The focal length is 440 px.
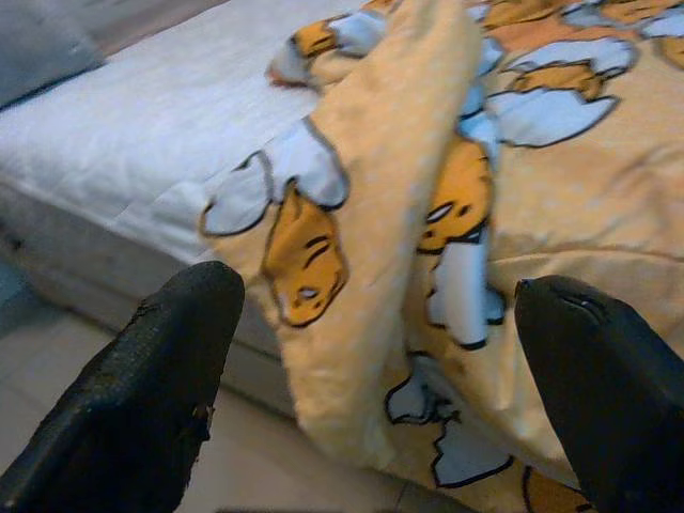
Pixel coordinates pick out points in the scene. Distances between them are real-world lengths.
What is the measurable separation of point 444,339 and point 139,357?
0.34 m

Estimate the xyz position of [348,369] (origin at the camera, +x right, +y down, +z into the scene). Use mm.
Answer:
(2, 98, 382)

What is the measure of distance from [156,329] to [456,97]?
410mm

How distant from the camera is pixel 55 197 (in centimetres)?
76.0

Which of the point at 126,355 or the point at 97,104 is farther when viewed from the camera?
the point at 97,104

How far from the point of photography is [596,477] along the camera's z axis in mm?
71

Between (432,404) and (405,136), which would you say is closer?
(405,136)

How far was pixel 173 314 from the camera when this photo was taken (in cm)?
7.3

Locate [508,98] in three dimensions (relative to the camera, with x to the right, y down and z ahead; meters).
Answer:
(0.179, -0.177, 0.481)

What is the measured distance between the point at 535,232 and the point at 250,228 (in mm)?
300

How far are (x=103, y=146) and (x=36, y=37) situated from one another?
0.50 meters

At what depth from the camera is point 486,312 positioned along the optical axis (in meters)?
0.36

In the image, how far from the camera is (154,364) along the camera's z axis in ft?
0.21

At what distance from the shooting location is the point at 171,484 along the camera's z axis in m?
0.07

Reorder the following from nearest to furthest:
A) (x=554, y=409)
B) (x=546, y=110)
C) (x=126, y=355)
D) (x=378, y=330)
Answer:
(x=126, y=355) < (x=554, y=409) < (x=378, y=330) < (x=546, y=110)

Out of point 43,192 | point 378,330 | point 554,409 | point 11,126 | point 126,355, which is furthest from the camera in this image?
point 11,126

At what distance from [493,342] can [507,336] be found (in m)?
0.01

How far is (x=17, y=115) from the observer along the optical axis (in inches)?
36.40

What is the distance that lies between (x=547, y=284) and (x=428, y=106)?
0.35 m

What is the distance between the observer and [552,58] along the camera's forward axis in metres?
0.53

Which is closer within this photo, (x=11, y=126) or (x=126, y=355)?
(x=126, y=355)

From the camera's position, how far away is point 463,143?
403 mm

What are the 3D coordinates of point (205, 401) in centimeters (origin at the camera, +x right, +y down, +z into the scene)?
(-2.6, 2.7, 8.0)
